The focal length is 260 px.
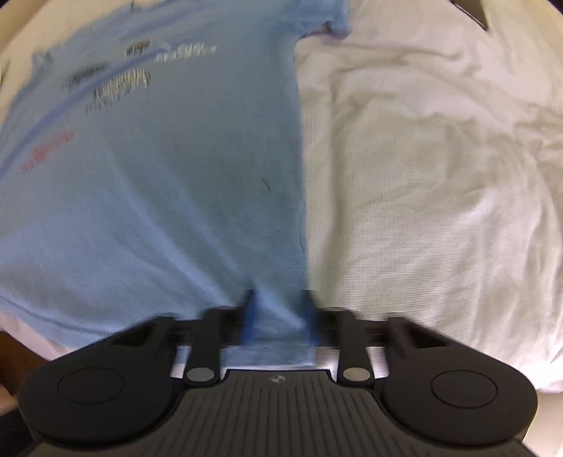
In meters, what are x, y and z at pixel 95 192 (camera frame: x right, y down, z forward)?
(-0.161, -0.042, 0.178)

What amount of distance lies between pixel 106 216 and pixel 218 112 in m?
0.129

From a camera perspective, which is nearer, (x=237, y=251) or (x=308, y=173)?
(x=237, y=251)

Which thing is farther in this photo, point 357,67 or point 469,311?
point 357,67

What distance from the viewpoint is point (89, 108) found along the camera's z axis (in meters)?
0.208

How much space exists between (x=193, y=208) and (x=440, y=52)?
0.352 metres

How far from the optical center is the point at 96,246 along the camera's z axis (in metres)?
0.169

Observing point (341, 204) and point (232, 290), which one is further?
point (341, 204)

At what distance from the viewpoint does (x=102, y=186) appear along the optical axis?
180mm

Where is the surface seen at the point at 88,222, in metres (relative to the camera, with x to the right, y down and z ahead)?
(-0.162, -0.016, 0.172)

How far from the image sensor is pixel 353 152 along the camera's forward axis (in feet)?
0.674

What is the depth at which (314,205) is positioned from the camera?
0.193m

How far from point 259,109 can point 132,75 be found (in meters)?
0.176

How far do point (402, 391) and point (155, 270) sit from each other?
172 mm

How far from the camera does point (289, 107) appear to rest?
0.209m

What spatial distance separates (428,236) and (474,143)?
0.458 ft

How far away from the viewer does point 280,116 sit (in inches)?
8.08

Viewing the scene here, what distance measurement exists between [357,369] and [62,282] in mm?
230

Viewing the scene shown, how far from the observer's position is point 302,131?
8.17 inches

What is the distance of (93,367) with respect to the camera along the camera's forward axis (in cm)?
4.9

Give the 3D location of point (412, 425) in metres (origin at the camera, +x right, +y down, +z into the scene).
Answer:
(0.027, 0.038, 0.039)
